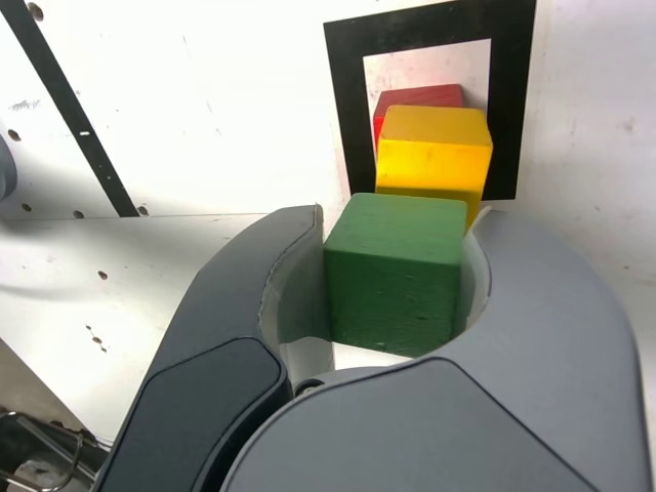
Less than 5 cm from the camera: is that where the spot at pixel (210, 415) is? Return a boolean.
False

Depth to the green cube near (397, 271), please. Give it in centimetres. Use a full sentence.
The depth of the green cube near (397, 271) is 11.1 cm.

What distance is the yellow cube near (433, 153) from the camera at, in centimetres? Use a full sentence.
Along the camera's viewing axis, the yellow cube near (433, 153) is 13.9 cm out.

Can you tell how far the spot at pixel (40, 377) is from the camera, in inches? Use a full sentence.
The z-distance from the camera to the spot at pixel (40, 377) is 21.2 in.

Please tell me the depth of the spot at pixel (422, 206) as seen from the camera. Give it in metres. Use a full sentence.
The spot at pixel (422, 206) appears at a camera distance of 0.130 m.

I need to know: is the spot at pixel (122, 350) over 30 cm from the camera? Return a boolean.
True

